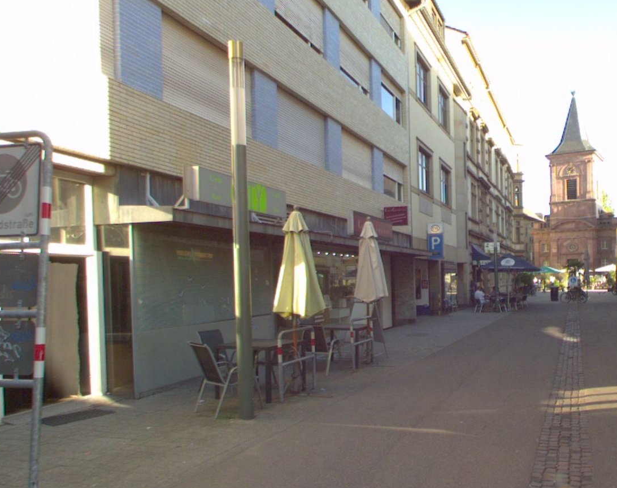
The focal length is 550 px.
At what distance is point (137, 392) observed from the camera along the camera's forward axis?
27.3 ft

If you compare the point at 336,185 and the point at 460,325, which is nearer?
the point at 336,185

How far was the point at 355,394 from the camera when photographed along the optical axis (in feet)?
25.3

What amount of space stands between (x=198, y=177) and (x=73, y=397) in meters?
3.56

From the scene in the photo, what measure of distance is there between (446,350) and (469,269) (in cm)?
2049

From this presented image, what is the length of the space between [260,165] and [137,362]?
479 centimetres

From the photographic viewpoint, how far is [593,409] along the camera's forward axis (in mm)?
5942

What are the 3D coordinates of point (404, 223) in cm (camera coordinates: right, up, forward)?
(311, 67, 1747)

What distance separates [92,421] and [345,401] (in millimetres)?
2930

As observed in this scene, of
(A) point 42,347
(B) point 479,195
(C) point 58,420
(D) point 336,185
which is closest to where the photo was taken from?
(A) point 42,347

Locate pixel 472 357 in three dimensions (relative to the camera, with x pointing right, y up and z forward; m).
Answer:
(3.39, -2.30, 10.82)

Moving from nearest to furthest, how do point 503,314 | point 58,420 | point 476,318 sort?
point 58,420 < point 476,318 < point 503,314

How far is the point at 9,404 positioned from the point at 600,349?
35.4ft

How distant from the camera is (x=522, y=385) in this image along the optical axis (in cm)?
764

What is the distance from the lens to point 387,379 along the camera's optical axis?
8718 mm

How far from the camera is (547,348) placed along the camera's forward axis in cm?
1200

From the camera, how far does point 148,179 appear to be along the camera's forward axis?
8.92m

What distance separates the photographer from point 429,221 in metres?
23.5

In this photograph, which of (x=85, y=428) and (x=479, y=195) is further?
(x=479, y=195)

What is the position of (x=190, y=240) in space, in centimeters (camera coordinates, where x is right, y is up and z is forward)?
(-180, 3, 964)

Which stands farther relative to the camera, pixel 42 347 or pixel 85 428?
pixel 85 428

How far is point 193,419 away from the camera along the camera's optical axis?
22.5 ft

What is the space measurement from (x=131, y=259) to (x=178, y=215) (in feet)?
2.92
